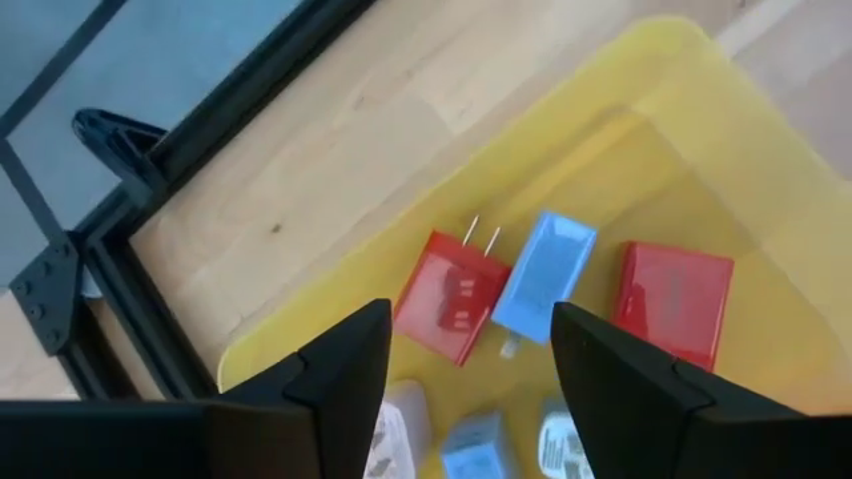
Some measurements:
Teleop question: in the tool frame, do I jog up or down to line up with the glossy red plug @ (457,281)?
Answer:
down
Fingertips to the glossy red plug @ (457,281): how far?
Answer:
106 millimetres
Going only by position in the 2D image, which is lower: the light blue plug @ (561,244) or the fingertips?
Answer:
the fingertips
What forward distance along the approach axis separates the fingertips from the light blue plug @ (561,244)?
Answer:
80 millimetres
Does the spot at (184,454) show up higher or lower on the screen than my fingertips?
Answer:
lower
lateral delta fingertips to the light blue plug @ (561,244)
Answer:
47 millimetres right
